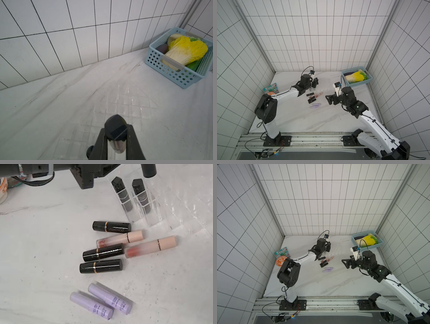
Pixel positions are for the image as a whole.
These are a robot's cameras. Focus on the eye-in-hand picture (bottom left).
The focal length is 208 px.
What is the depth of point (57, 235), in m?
0.47
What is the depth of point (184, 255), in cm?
35.9
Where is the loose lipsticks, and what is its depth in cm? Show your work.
Location: (103, 252)
Edges: (82, 257), (124, 248)
Span in the image = sqrt((124 - 82)**2 + (257 - 248)**2) = 43 px
Actual span ~ 8.2 cm
Distance from the camera = focal length * actual span / span in the image = 208 * 8.2 / 43 = 39.7 cm
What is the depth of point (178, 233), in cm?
38.3
